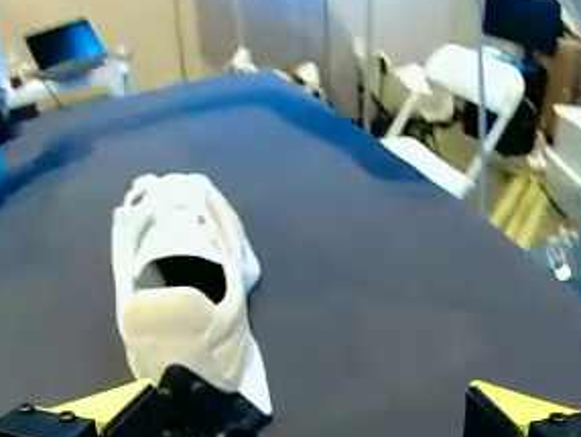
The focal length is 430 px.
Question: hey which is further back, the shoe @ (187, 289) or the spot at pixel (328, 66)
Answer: the spot at pixel (328, 66)

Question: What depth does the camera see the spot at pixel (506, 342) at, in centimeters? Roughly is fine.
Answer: 32 cm

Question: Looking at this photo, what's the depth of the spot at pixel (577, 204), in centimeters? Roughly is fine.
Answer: 171 cm

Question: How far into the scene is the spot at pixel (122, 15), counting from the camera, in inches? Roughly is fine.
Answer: 79 in

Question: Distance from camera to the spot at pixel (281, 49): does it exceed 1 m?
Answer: yep

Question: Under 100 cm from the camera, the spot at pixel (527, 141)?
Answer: nope

